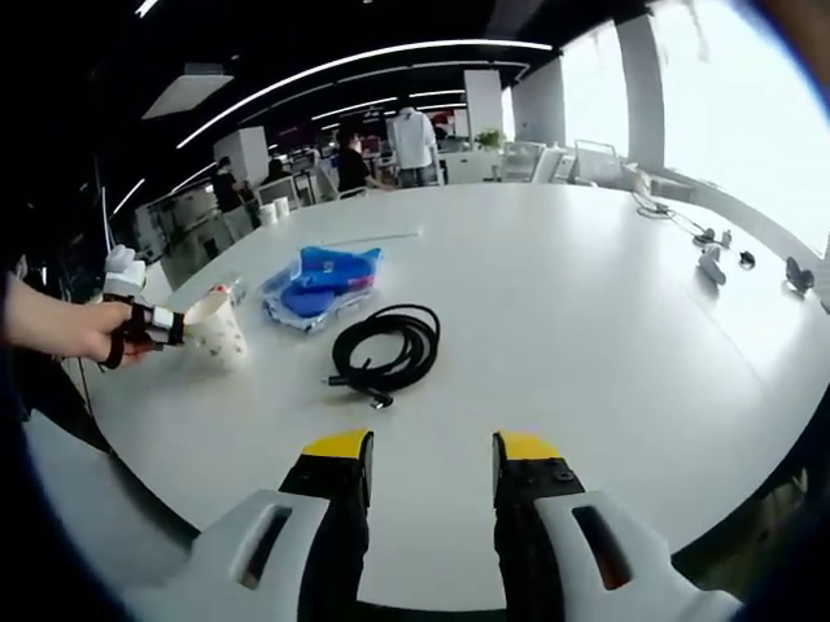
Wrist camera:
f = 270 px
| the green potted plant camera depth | 2.905 m |
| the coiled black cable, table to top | 0.018 m |
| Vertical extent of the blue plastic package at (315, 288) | 0.046 m |
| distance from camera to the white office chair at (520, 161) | 2.731 m |
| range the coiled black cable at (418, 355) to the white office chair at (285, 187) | 2.925 m |
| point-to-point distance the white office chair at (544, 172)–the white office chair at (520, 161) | 1.503 m |
